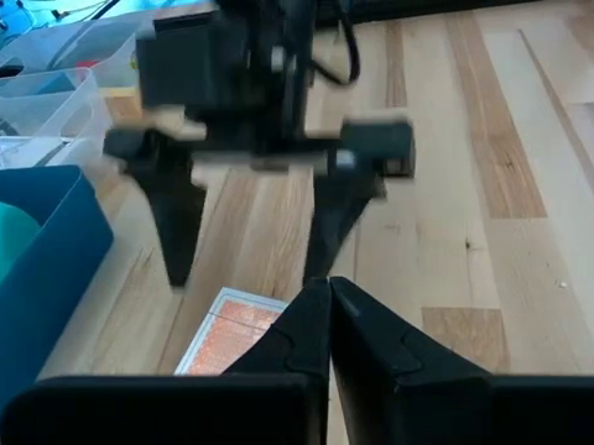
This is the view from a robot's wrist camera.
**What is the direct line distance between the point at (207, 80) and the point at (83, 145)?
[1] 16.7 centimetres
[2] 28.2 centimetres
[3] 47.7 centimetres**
[2]

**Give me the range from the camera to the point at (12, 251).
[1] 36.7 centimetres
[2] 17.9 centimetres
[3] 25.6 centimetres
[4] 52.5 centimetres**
[3]

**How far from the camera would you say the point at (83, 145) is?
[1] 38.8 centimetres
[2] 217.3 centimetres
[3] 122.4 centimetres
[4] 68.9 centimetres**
[1]

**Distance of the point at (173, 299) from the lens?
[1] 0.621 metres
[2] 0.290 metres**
[2]

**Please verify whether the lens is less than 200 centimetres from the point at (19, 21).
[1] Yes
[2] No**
[2]

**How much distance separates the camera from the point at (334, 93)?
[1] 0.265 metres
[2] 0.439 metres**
[2]

